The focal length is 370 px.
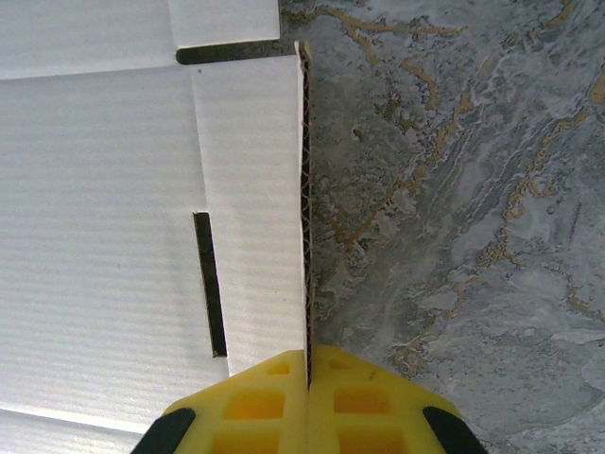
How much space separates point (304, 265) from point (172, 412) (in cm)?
5.9

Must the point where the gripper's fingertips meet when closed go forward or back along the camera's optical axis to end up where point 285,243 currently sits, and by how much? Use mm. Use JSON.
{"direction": "forward", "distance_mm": 21}

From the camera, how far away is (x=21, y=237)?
0.14 m

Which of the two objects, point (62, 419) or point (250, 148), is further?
point (62, 419)

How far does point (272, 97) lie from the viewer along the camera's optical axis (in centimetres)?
10.4

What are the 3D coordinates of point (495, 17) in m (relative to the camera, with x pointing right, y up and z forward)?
(0.049, 0.054, 0.094)

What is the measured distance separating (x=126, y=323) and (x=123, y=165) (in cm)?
6.1

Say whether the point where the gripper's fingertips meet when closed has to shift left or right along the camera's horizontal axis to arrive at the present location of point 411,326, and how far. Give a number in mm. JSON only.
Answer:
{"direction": "right", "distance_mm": 35}

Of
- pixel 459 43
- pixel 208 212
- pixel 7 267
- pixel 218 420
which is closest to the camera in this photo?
pixel 218 420

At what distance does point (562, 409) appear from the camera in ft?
0.39

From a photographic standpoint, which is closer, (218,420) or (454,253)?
(218,420)

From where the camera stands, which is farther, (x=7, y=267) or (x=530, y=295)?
(x=7, y=267)

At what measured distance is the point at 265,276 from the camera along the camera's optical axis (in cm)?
11.9

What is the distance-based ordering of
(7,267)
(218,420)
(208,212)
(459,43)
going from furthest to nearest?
(7,267), (208,212), (459,43), (218,420)

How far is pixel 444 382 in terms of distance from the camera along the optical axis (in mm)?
125

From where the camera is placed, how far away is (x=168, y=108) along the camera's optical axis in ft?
0.37

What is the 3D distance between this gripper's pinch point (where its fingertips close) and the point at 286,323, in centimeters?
3.0

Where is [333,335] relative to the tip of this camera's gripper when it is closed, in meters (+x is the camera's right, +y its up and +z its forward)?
(0.009, -0.002, 0.034)

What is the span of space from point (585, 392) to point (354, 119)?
11.3cm

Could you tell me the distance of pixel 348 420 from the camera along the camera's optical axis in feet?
0.20

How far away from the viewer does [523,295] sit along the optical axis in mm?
112

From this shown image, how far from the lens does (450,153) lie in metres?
0.10

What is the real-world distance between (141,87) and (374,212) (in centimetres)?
8.1

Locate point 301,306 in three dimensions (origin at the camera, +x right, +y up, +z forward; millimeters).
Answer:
(-1, -26, 119)

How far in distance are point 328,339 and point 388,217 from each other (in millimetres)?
48

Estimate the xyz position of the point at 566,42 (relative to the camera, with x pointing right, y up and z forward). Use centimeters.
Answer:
(6.7, 4.7, 9.3)

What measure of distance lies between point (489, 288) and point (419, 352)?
31 millimetres
